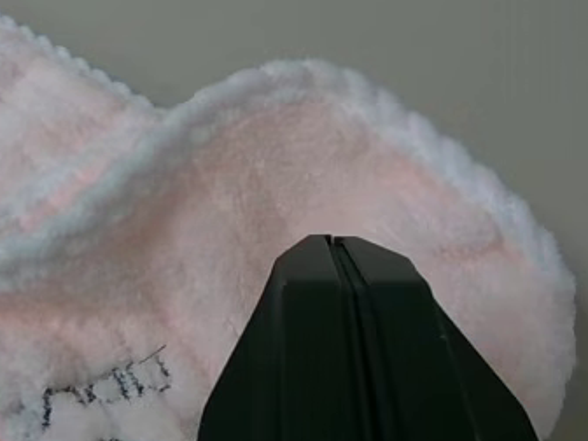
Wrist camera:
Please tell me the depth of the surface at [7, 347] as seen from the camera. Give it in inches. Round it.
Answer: About 5 in from the camera.
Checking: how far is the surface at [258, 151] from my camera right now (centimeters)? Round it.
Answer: 12 cm from the camera.
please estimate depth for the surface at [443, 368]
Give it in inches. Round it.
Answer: I'd estimate 3 in.
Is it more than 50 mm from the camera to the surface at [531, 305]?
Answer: yes
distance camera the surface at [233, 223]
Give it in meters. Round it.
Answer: 0.12 m, roughly.
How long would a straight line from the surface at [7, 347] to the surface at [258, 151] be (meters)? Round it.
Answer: The distance is about 0.05 m.
